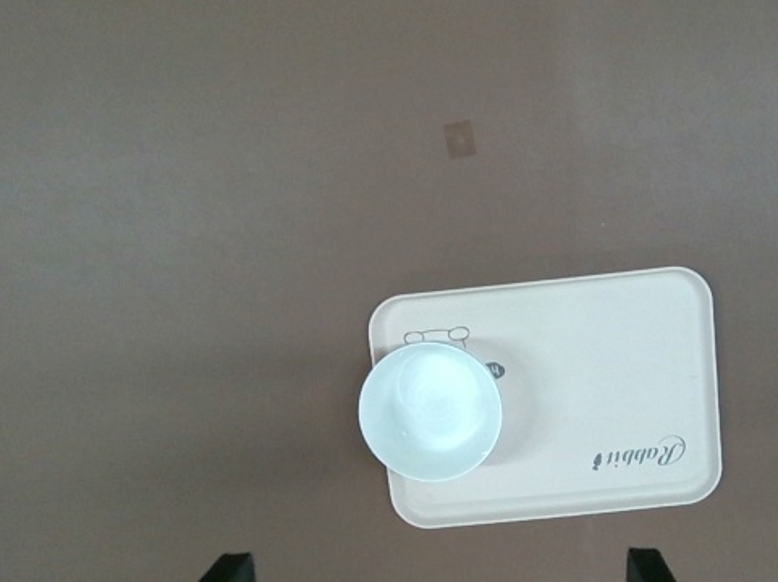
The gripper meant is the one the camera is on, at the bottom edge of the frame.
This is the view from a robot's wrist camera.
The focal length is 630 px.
Input: Should the TCP slide left or right to align with the white bowl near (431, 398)?
Output: left
Input: At what distance from the camera does the white bowl appear? I need it in centimeters. Roughly is fine.
Output: about 56 cm
